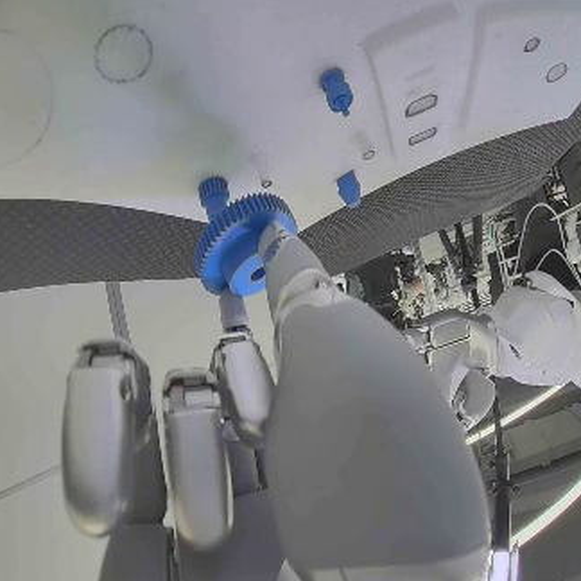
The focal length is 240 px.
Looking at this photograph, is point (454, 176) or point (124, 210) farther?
point (454, 176)

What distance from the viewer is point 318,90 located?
12.9 cm

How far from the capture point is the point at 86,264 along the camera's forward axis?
0.625 feet

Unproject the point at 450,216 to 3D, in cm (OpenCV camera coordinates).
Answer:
(34.7, -14.4, 45.9)

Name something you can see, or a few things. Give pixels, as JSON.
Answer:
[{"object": "gear", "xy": [242, 244]}]

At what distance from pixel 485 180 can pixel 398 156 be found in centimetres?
23.3

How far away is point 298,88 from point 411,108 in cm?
8.3

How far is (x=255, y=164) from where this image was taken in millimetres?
175

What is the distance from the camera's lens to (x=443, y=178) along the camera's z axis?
28.1cm

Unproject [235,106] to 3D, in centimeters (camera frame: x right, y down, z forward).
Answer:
(-3.0, -8.3, 12.3)

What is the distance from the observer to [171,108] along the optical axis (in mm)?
106

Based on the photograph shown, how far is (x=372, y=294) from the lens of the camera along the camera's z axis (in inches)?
73.60

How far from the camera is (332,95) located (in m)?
0.119

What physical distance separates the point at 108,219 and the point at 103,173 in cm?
5.0

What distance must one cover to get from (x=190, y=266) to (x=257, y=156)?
0.185 m

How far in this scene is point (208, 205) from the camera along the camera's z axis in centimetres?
16.9

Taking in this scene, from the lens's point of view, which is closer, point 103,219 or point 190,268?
point 103,219

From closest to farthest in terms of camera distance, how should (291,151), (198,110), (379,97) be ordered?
(198,110), (379,97), (291,151)
